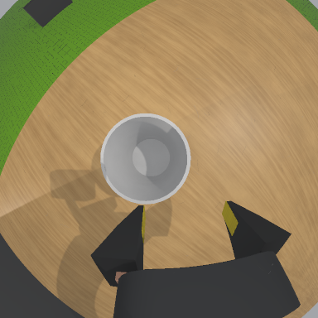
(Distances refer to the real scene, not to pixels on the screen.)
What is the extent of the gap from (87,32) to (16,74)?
923 millimetres

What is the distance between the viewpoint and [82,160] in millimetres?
209

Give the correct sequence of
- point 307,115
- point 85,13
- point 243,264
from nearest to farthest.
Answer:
1. point 243,264
2. point 307,115
3. point 85,13

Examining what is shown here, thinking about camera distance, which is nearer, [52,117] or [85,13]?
[52,117]

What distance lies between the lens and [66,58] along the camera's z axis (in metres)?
0.976

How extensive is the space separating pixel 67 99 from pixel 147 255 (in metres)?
0.276

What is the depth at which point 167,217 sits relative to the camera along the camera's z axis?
20.8 cm

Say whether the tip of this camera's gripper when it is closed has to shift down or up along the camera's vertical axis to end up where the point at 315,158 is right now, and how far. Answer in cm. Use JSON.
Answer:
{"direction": "up", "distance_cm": 4.3}

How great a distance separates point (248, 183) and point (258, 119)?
98mm

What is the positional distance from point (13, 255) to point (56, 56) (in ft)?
4.912

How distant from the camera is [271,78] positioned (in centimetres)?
19.7

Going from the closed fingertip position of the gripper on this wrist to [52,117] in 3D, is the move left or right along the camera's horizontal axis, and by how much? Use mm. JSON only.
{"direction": "left", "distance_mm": 197}

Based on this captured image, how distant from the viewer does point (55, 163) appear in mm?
211

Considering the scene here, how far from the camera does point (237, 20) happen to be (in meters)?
0.195

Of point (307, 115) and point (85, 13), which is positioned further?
point (85, 13)

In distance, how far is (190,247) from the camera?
0.208 m

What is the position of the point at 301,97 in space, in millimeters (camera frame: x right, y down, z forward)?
(276, -119, 195)

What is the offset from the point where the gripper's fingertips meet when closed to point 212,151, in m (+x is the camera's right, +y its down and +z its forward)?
(0.050, -0.053, 0.081)

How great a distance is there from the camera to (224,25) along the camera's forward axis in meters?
0.197

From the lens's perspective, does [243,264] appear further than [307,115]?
No

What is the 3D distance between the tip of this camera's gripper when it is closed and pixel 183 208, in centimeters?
8.8

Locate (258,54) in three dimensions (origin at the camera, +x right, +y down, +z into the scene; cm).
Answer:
(18.0, -18.8, 19.6)

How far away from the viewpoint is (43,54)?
3.221 ft

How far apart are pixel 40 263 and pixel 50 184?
0.685ft

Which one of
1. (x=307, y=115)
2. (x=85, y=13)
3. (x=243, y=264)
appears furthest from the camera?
(x=85, y=13)

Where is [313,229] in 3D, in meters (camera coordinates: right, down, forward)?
(0.345, 0.157, 0.200)

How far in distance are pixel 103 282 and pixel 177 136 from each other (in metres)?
0.285
